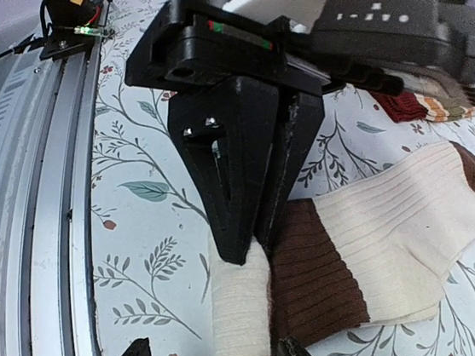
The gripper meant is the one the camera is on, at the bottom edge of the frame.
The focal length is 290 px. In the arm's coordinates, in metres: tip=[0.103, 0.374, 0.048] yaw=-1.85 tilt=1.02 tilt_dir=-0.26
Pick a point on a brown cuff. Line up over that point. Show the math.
Brown cuff: pixel (320, 302)
Going straight down, the gripper lands at: (215, 353)
Error right in the image ≈ 0.049 m
Error up in the image ≈ 0.020 m
Image right, in the arm's axes = (cos(yaw), sin(yaw)) = (cos(-1.85), sin(-1.85)) = (-0.276, -0.961)
Image up, in the arm's axes = (-sin(yaw), cos(yaw)) = (0.961, -0.276)
Move = error right × image right + error up × image up = 0.049 × (-0.276, -0.961) + 0.020 × (0.961, -0.276) = (0.006, -0.053) m
Goal = tip + move = (0.103, 0.374) + (0.006, -0.053) = (0.109, 0.321) m
Distance to move = √(0.006² + (-0.053)²) = 0.053 m
Lined up before the move (within 0.02 m)? 0.053 ≥ 0.02, so no
